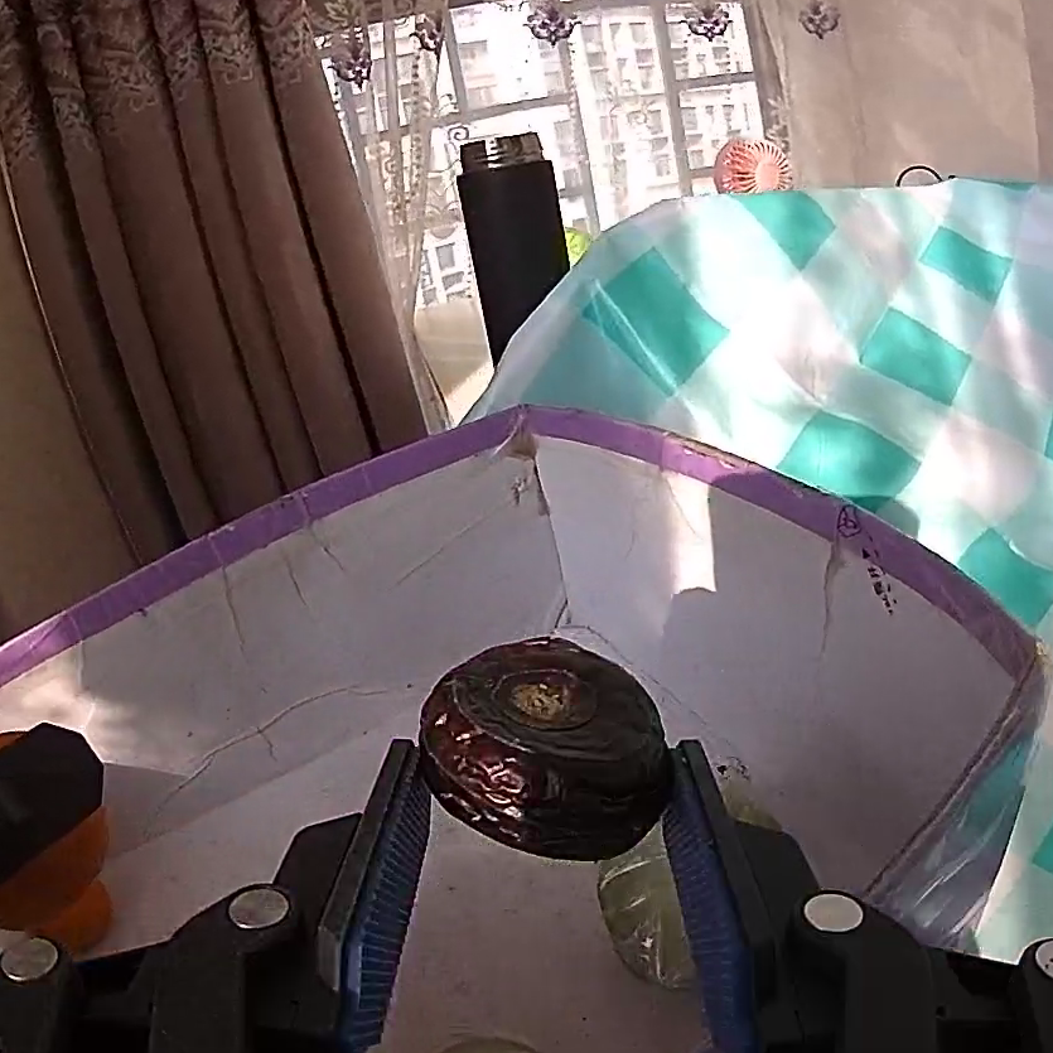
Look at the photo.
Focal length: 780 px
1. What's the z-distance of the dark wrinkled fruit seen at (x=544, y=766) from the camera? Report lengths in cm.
10.7 cm
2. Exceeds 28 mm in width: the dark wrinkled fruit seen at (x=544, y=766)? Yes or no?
yes
